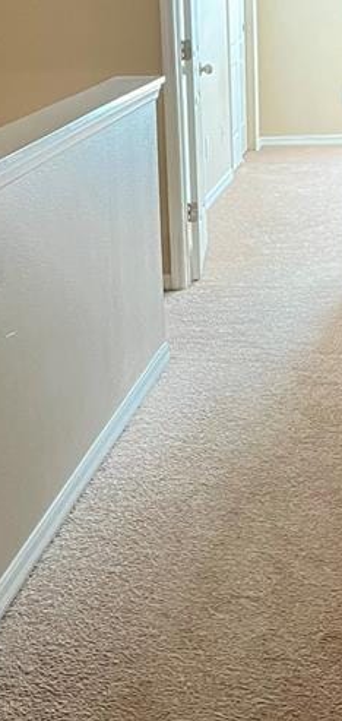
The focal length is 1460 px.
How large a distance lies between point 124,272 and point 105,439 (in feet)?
1.79

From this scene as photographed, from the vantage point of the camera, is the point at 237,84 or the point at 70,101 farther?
the point at 237,84

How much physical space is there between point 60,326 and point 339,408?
3.60ft

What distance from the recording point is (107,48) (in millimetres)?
5724

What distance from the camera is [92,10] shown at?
568 cm

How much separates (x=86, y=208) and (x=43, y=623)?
1228 millimetres

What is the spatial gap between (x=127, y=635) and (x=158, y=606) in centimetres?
14

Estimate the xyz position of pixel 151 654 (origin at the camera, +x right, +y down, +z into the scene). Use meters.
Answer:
(-0.04, 0.60, 3.05)

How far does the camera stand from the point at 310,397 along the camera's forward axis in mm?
4574

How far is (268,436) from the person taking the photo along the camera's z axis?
4.25m

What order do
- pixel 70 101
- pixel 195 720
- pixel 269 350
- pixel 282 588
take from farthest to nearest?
pixel 269 350
pixel 70 101
pixel 282 588
pixel 195 720

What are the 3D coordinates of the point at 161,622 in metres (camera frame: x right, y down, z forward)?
(-0.02, 0.56, 3.18)

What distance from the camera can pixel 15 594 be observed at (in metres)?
3.34

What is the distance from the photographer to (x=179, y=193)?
586 cm

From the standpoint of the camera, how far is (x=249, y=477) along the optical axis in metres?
3.96

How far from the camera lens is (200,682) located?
2.93 m

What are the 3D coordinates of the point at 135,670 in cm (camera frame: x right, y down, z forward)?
(-7, 62, 299)

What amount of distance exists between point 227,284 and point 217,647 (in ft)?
10.1

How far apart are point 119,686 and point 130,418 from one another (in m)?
1.60

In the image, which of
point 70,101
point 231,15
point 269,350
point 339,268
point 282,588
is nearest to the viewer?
point 282,588

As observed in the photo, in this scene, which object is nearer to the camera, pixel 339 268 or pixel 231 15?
pixel 339 268

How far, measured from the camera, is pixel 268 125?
9.41 m

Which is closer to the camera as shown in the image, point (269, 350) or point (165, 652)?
point (165, 652)
